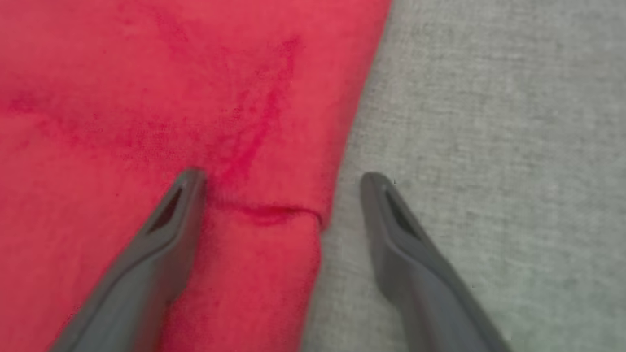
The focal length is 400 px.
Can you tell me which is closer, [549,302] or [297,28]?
[549,302]

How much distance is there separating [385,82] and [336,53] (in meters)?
0.016

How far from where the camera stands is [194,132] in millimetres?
101

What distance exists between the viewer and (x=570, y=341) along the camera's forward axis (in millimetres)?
79

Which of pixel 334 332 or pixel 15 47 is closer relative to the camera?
pixel 334 332

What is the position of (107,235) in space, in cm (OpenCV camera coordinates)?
(-4.9, 1.4, 9.2)

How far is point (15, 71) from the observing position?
103mm

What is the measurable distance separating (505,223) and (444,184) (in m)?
0.015

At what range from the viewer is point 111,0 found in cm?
11.0

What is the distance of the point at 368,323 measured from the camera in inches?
3.33

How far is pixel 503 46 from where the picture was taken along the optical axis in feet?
0.366

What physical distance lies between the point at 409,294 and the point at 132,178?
0.071 metres

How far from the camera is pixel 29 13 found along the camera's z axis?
111 millimetres

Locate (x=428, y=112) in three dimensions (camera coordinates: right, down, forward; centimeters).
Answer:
(3.0, -1.7, 10.5)

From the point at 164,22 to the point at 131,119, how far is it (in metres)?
0.030

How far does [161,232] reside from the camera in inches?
3.20

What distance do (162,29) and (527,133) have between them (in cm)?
9.9

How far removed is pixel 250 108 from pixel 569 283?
0.081m

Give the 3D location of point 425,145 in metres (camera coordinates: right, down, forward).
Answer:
(0.028, -0.008, 0.100)

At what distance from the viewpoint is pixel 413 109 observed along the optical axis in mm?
106

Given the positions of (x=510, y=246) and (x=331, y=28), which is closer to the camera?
(x=510, y=246)
